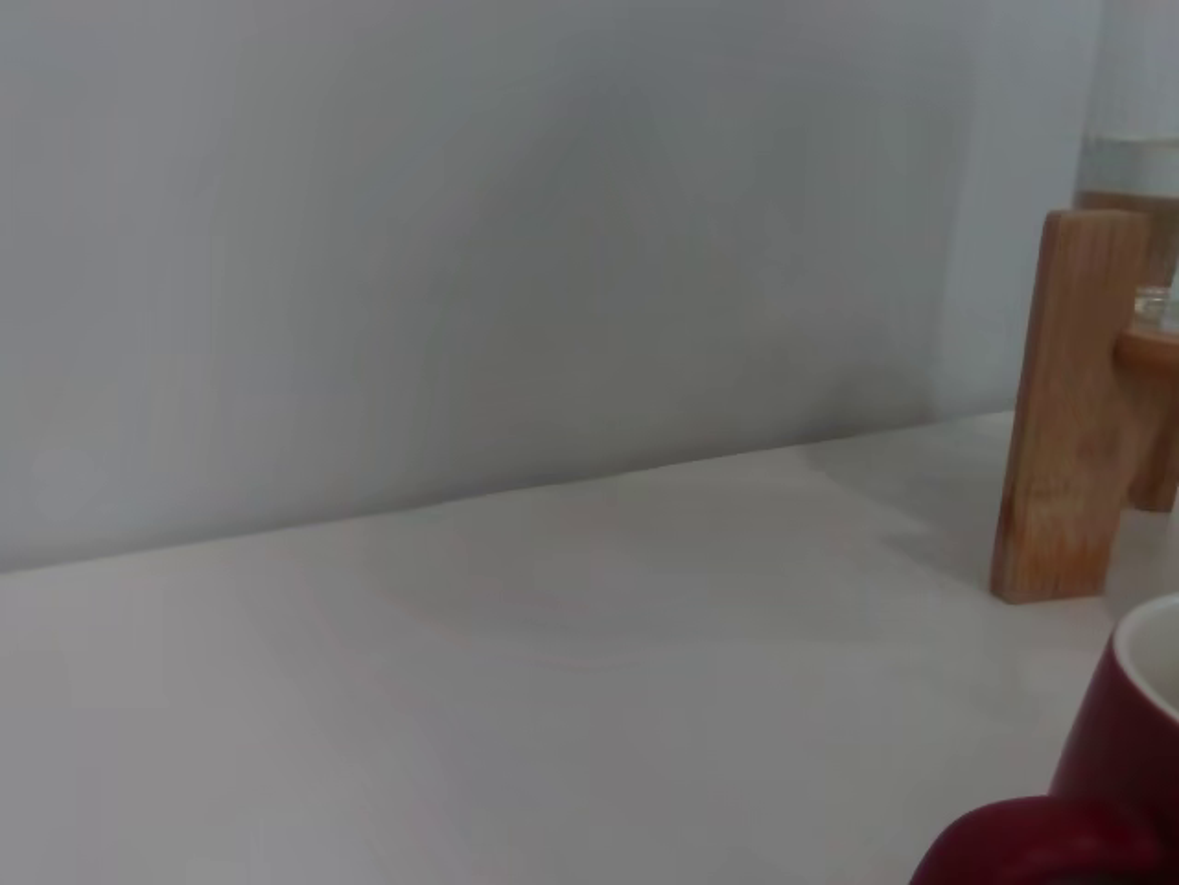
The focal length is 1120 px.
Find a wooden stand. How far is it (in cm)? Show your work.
Location: (1095, 437)
Opposite edges: (1073, 596), (1132, 213)
Span in pixels = √((1132 - 1073)² + (596 - 213)²) = 388 px
True span ≈ 13.9 cm
Distance = focal length · true span / span in pixels = 1120 · 13.9 / 388 = 40.1 cm
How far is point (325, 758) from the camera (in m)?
0.31
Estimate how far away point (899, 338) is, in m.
0.60
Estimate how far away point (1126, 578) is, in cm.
44.3
